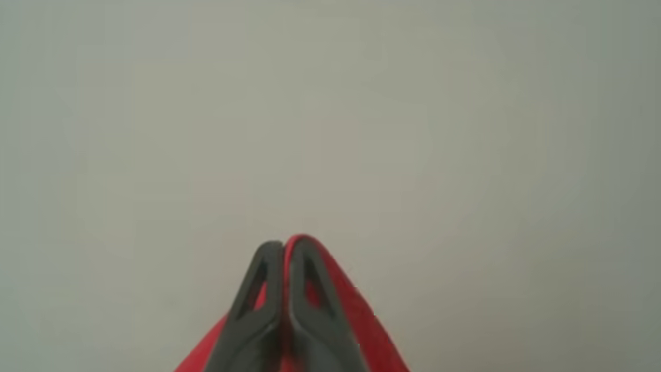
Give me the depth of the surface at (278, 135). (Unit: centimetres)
36 centimetres.
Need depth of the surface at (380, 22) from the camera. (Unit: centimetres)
33 centimetres.
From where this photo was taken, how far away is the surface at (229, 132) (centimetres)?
36 centimetres.
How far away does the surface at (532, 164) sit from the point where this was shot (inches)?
14 inches.
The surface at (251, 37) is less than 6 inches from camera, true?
No.
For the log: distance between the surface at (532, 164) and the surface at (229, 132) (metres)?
0.24 metres.
